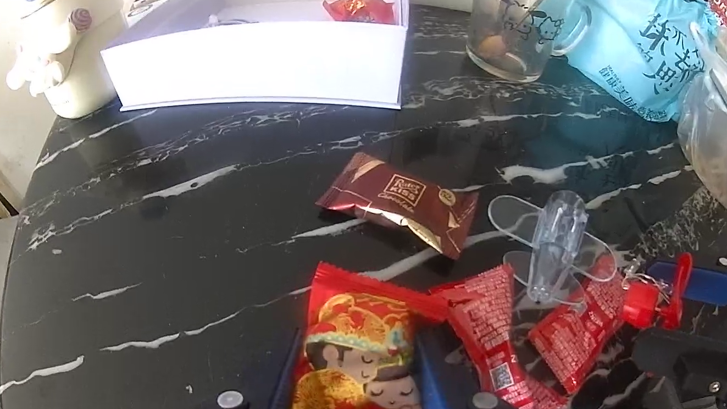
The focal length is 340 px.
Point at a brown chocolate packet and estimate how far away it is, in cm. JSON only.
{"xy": [398, 203], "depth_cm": 15.0}
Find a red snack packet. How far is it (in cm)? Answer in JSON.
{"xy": [355, 364], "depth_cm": 9.9}
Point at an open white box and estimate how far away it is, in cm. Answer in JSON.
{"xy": [260, 56], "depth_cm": 17.9}
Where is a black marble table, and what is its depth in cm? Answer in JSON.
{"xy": [161, 232], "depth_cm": 15.2}
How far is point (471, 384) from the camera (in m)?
0.083
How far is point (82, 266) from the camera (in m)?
0.139
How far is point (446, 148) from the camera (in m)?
0.189
